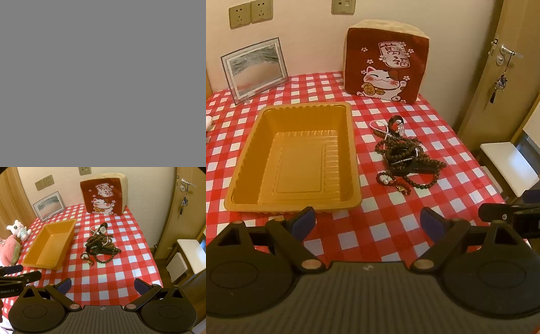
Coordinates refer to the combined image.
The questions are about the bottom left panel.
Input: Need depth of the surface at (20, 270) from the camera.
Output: ~185 millimeters
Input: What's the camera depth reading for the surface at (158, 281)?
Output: ~262 millimeters
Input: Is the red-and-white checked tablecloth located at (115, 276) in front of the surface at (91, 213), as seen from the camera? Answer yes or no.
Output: yes
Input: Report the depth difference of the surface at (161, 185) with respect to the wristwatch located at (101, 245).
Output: ~184 millimeters
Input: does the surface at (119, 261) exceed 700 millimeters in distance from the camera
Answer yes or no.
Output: no
